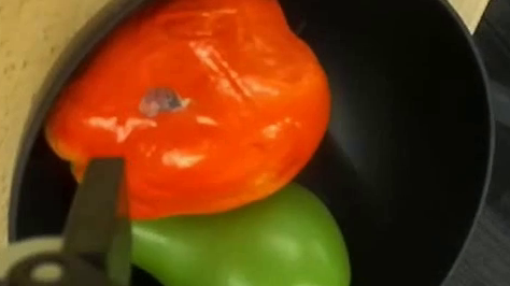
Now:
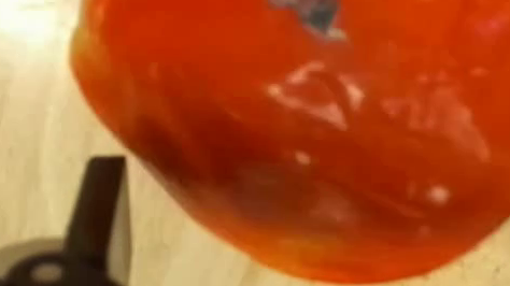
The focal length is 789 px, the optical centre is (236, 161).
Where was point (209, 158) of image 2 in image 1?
moved
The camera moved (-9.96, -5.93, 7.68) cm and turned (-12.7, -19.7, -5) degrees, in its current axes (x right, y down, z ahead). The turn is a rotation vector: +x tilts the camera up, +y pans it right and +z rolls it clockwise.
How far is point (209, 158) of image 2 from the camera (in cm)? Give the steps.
Same point in image 1: it moved, so can't triangulate
Estimated depth ≈ 12.7 cm
